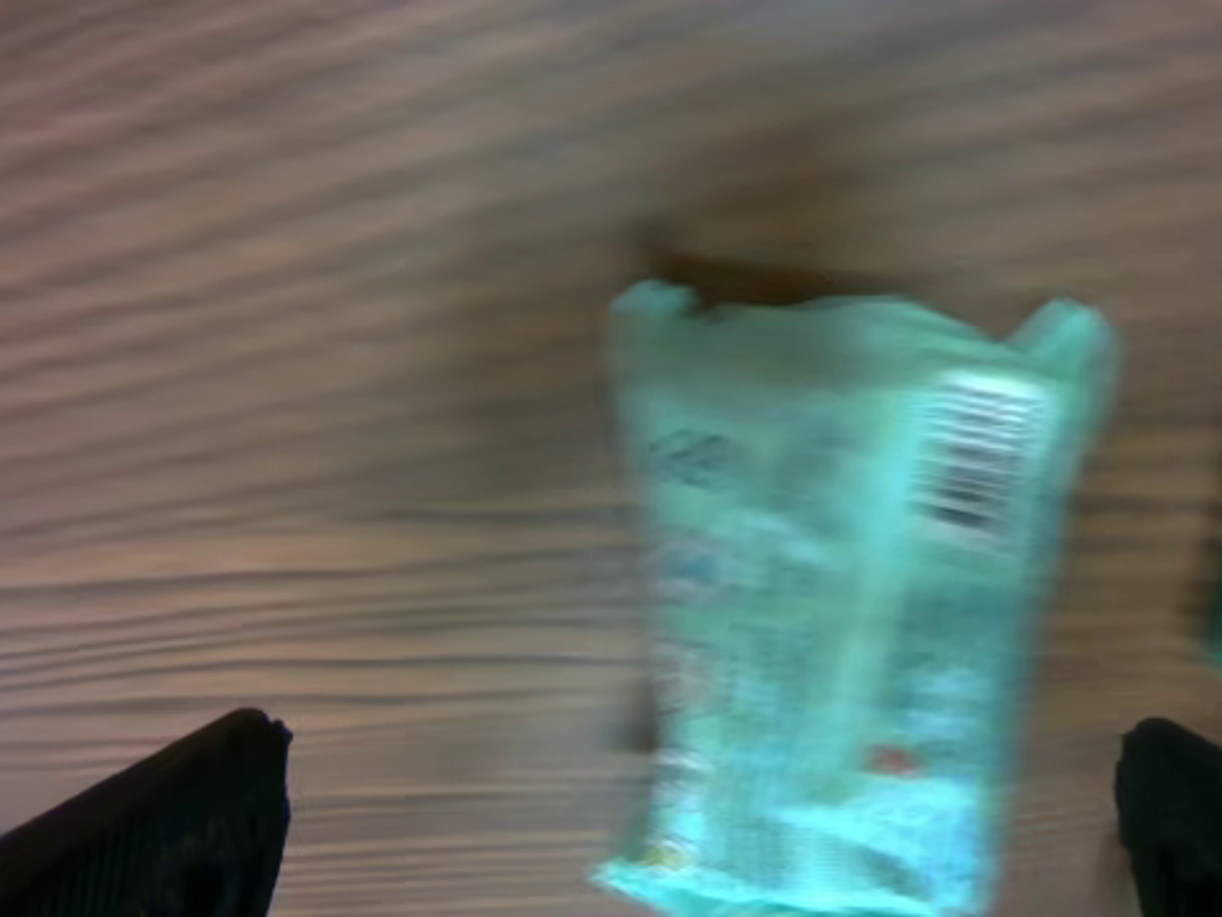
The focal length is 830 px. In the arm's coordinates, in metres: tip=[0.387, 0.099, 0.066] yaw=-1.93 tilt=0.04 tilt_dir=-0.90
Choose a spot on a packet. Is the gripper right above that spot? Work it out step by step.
Packet: pixel (859, 441)
Going straight down, the gripper lands at: (717, 492)
Offset right in the picture ≈ 0.023 m
Offset up in the picture ≈ 0.018 m
Picture right, in the arm's axes = (cos(yaw), sin(yaw)) = (cos(-1.93), sin(-1.93)) = (-0.352, -0.936)
Picture up, in the arm's axes = (-sin(yaw), cos(yaw)) = (0.936, -0.352)
Move = offset right × picture right + offset up × picture up = 0.023 × (-0.352, -0.936) + 0.018 × (0.936, -0.352) = (0.009, -0.028) m
Goal = tip + move = (0.387, 0.099) + (0.009, -0.028) = (0.396, 0.071) m
Length of the move = √(0.009² + (-0.028)²) = 0.029 m
Lined up (within 0.02 m)? 0.029 ≥ 0.02, so no
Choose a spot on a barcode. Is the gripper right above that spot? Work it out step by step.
Barcode: pixel (981, 419)
Going straight down, the gripper lands at: (717, 492)
Offset right in the picture ≈ 0.043 m
Offset up in the picture ≈ 0.022 m
Picture right, in the arm's axes = (cos(yaw), sin(yaw)) = (cos(-1.93), sin(-1.93)) = (-0.352, -0.936)
Picture up, in the arm's axes = (-sin(yaw), cos(yaw)) = (0.936, -0.352)
Move = offset right × picture right + offset up × picture up = 0.043 × (-0.352, -0.936) + 0.022 × (0.936, -0.352) = (0.005, -0.048) m
Goal = tip + move = (0.387, 0.099) + (0.005, -0.048) = (0.392, 0.051) m
Length of the move = √(0.005² + (-0.048)²) = 0.048 m
Lined up (within 0.02 m)? 0.048 ≥ 0.02, so no
